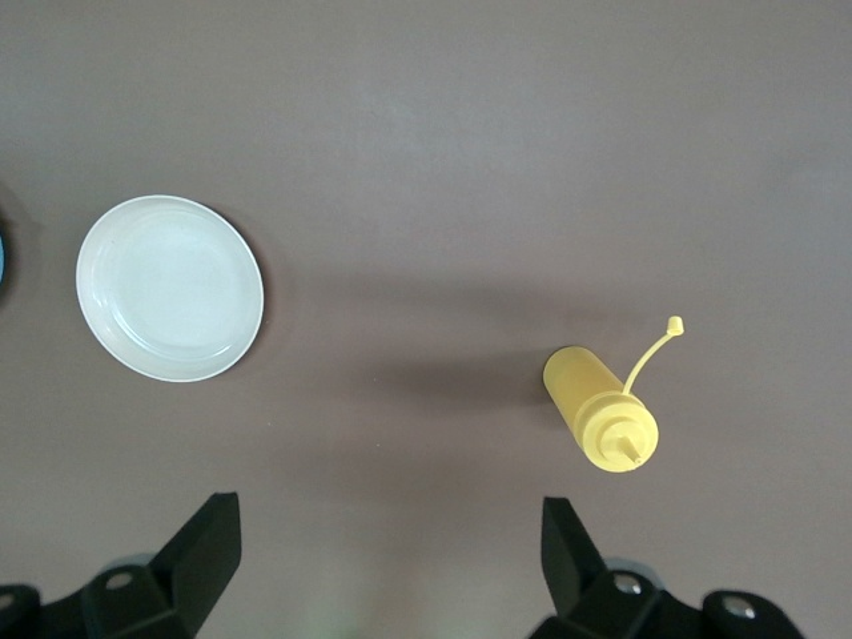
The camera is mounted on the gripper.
Compare the depth of the yellow squeeze bottle and the cream plate; which is closer to the camera?
The yellow squeeze bottle

In the real world, how wide is the cream plate? [cm]
19.8 centimeters

